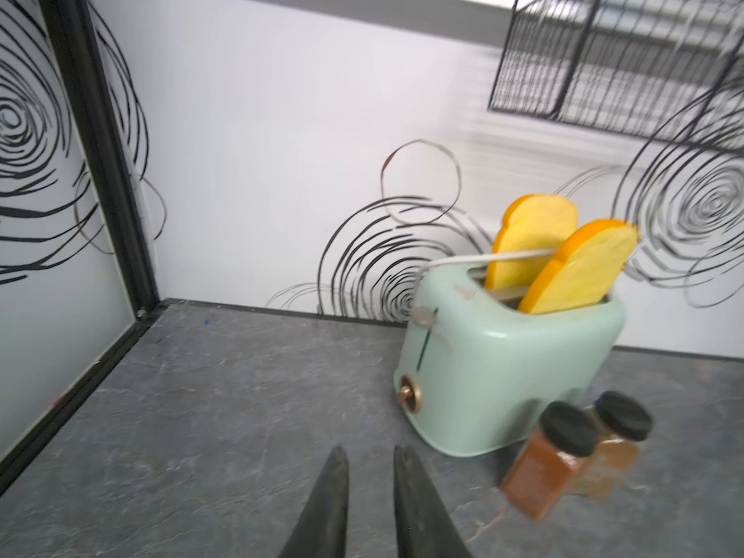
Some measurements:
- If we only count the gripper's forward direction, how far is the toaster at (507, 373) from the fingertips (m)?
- 0.144 m
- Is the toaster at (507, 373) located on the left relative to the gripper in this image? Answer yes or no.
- No
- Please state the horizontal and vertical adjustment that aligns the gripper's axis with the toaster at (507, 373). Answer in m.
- Right by 0.117 m, down by 0.099 m
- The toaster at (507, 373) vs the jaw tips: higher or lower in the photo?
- Higher
